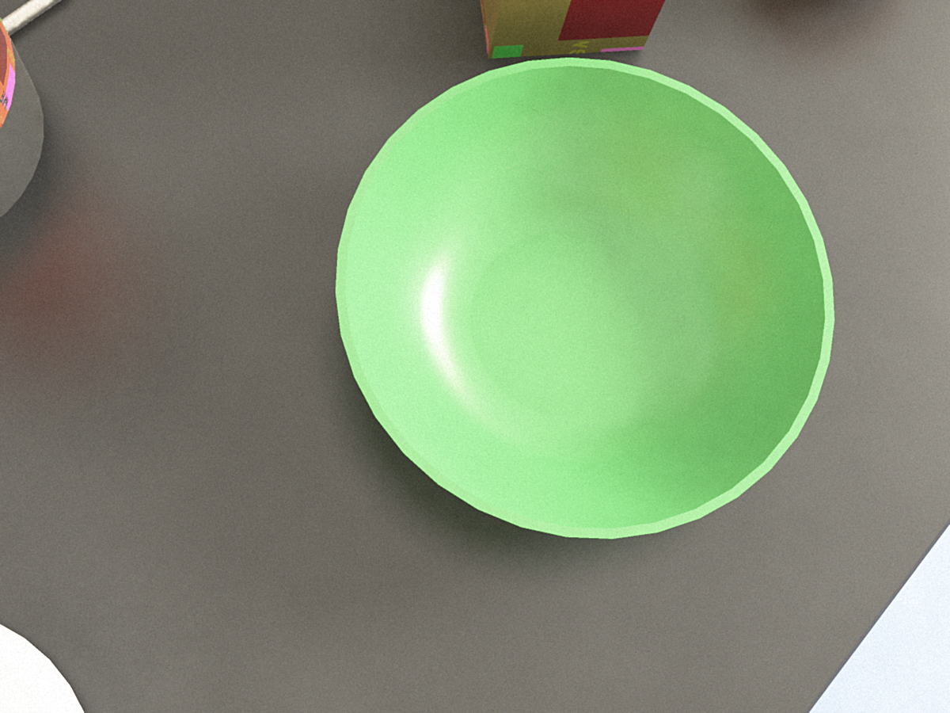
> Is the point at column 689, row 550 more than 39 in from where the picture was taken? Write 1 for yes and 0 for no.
0
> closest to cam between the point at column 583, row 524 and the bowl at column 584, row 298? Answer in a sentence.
Of the point at column 583, row 524 and the bowl at column 584, row 298, the lower depth value goes to the point at column 583, row 524.
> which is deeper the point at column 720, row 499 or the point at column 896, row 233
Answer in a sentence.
Between the point at column 720, row 499 and the point at column 896, row 233, the object deeper in the scene is the point at column 896, row 233.
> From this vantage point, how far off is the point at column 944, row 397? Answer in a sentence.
From the viewpoint of this photo, the point at column 944, row 397 is 17.3 in away.
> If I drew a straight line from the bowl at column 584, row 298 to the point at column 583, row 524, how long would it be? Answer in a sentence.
The straight-line distance between the bowl at column 584, row 298 and the point at column 583, row 524 is 3.6 in.
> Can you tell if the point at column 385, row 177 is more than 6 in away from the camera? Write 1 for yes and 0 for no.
1
